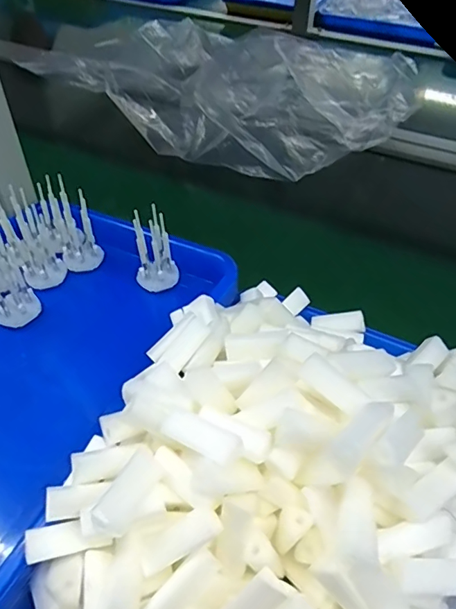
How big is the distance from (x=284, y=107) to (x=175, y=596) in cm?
71.9

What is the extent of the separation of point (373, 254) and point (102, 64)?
1.867 ft

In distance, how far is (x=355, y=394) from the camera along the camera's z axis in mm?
299

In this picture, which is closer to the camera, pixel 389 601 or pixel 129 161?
pixel 389 601

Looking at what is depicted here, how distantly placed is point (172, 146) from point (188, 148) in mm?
25

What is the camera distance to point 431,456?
288 millimetres

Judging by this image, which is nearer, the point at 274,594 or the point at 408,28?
the point at 274,594

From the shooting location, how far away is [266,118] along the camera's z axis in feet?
2.565

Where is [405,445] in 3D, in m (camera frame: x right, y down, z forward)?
(0.095, 0.076, 0.256)

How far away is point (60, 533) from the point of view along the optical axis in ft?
0.870

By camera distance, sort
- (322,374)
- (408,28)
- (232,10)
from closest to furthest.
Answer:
1. (322,374)
2. (408,28)
3. (232,10)

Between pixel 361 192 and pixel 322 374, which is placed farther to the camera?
pixel 361 192

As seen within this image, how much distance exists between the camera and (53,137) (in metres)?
1.027

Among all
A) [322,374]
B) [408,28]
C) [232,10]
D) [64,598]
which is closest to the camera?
[64,598]

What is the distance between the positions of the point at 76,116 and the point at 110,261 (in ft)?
2.052

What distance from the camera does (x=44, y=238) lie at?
0.478 meters

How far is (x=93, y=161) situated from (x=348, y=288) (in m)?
0.545

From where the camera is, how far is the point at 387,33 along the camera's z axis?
1.193m

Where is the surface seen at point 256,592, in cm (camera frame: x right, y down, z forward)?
(1.4, 14.5, 24.0)

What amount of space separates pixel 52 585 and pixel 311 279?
2.222ft

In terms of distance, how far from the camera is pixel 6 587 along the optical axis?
0.260 metres

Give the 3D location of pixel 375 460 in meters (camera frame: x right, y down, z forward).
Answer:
(0.078, 0.082, 0.250)

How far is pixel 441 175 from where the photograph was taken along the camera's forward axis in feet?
2.509
